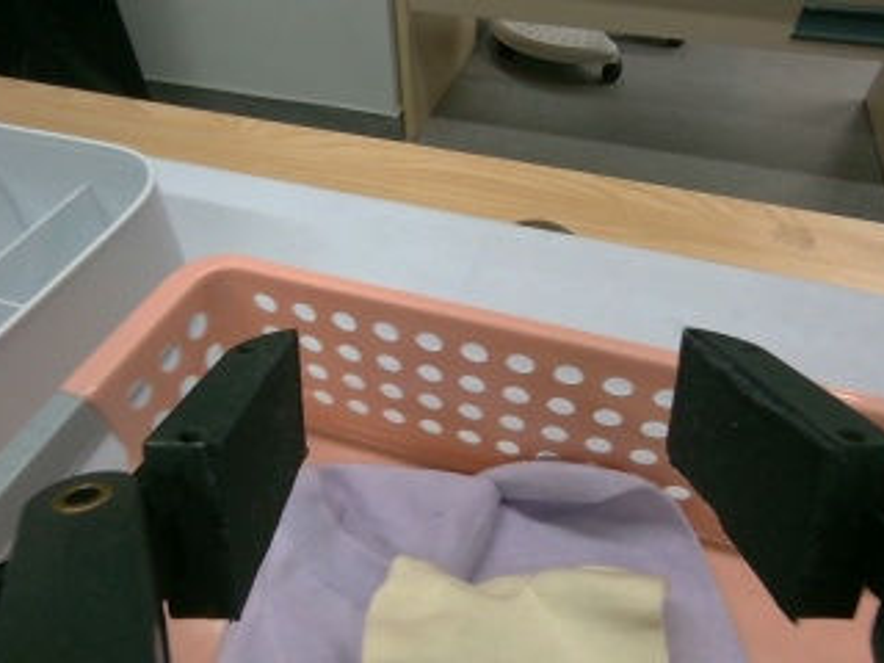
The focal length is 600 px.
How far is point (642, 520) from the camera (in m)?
0.201
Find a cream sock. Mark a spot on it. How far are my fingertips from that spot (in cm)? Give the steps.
Where the fingertips would meet: pixel (485, 366), depth ≈ 11.2 cm
Cream sock: pixel (517, 614), depth ≈ 16.3 cm
Ahead = object depth - fingertip depth = 16.3 - 11.2 = 5.1 cm
Right of the fingertips ≈ 1.3 cm
Down from the fingertips ≈ 7.0 cm
Straight-line distance = √(ahead² + right² + down²) = √(5.1² + 1.3² + 7.0²) = 8.8 cm
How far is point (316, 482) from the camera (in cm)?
21.2
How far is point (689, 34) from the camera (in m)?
1.193
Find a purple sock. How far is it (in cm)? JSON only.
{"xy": [517, 520], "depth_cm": 21.6}
